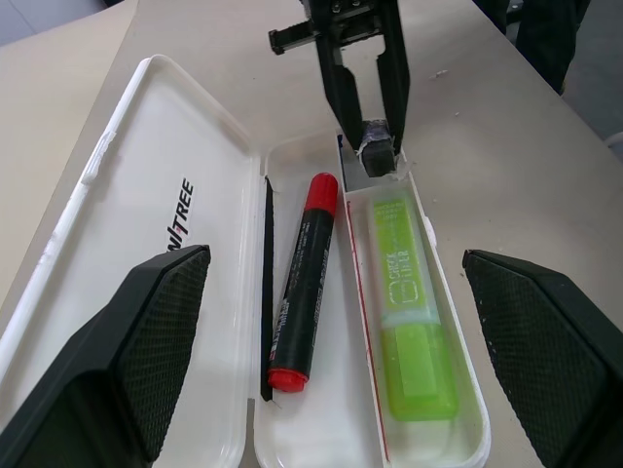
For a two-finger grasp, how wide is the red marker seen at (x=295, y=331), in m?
To grasp the red marker seen at (x=295, y=331), the gripper must open about 0.017 m.
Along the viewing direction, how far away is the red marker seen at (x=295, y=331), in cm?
The depth of the red marker seen at (x=295, y=331) is 17.8 cm.
